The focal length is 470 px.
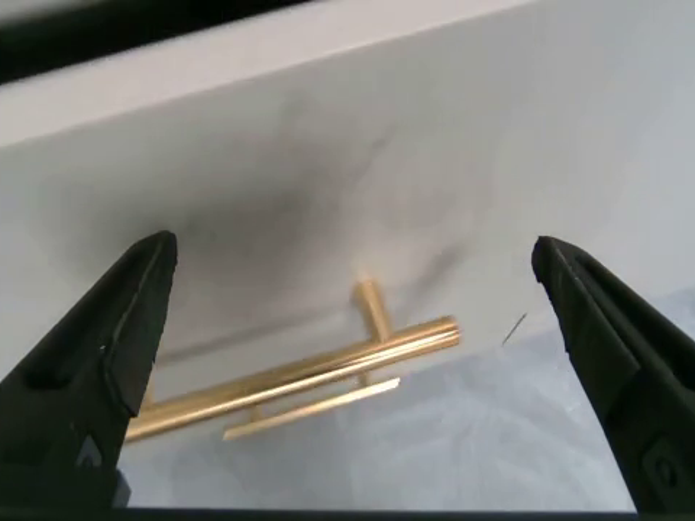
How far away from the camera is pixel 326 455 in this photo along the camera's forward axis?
20.45 inches

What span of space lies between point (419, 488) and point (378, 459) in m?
0.051

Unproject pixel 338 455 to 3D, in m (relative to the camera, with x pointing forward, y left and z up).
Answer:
(0.521, 0.011, -0.215)

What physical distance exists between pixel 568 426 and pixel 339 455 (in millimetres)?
251

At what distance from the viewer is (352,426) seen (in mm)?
533

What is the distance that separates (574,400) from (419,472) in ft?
0.622

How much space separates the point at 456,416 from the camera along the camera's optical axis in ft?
1.760

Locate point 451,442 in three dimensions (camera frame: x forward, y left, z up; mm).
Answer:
(525, -113, -200)

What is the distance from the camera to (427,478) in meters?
0.513

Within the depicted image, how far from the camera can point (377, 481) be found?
1.688 feet

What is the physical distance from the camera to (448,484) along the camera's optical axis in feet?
1.672

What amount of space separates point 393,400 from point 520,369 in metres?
0.150

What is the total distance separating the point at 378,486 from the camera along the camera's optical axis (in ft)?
1.682

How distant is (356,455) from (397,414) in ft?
0.208

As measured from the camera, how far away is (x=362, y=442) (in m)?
0.528

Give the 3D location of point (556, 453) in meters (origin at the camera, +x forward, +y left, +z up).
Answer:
(0.514, -0.223, -0.207)

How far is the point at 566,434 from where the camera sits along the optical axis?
0.521 metres
